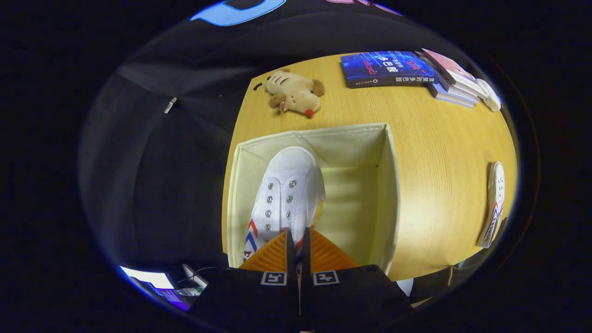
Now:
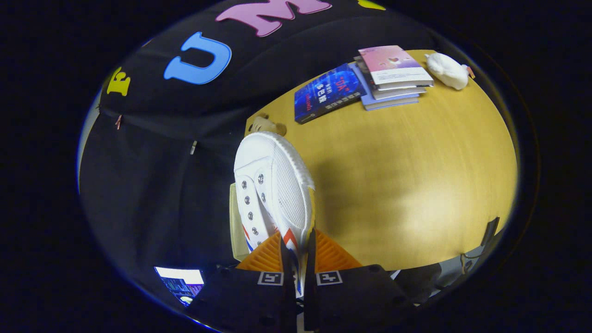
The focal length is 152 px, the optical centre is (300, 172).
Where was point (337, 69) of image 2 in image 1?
[401, 52]
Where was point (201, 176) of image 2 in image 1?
[172, 144]
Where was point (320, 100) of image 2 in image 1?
[389, 69]
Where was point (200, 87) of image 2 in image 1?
[219, 30]
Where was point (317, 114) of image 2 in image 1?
[380, 82]
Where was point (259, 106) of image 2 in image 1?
[274, 67]
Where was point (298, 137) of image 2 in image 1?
[346, 100]
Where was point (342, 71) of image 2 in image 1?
[410, 56]
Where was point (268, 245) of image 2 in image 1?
on the gripper
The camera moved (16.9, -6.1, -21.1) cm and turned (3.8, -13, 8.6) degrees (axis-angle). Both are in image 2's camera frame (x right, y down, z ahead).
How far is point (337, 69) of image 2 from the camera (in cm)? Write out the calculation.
Match in image 1: (401, 52)
Lens distortion: too large to triangulate
Depth by eye ≈ 39.0 cm
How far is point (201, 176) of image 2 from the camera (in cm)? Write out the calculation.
Match in image 1: (172, 144)
Lens distortion: too large to triangulate
Depth by eye ≈ 89.7 cm
